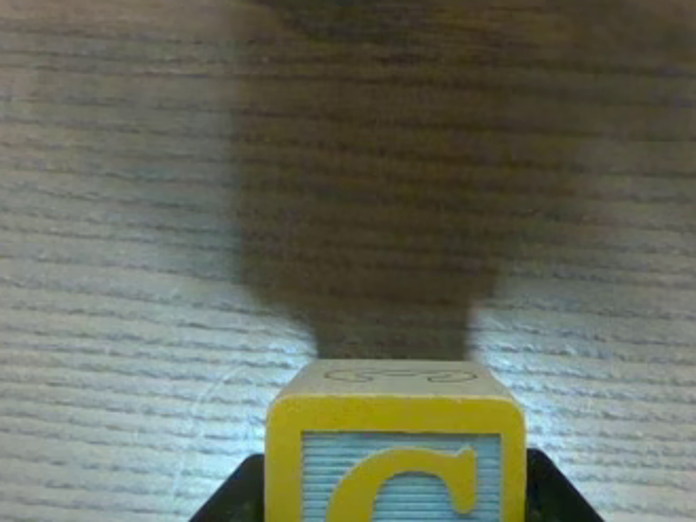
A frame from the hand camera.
If you measured from the camera, would the spot at (81, 474) or the spot at (462, 485) be closer?
the spot at (462, 485)
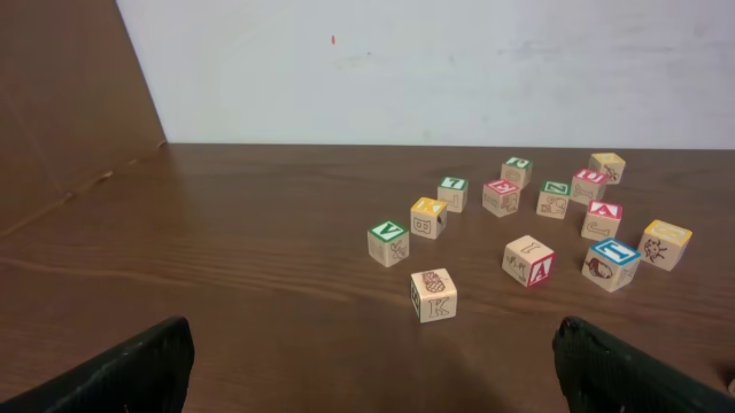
If you measured from the camera, would the spot at (689, 262) or the spot at (185, 83) be closer?
the spot at (689, 262)
